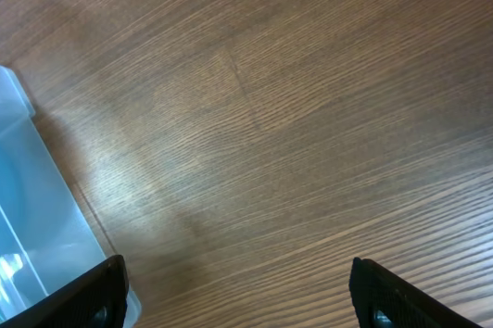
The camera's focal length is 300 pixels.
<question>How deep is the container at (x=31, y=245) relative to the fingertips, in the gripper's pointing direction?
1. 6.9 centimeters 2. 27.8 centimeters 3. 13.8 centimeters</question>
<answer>3. 13.8 centimeters</answer>
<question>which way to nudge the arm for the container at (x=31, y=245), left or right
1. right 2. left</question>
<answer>2. left</answer>
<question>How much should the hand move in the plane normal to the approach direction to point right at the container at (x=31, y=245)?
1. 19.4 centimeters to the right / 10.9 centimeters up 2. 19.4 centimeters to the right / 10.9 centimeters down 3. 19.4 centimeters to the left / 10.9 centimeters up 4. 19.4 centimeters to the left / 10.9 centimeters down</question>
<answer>4. 19.4 centimeters to the left / 10.9 centimeters down</answer>
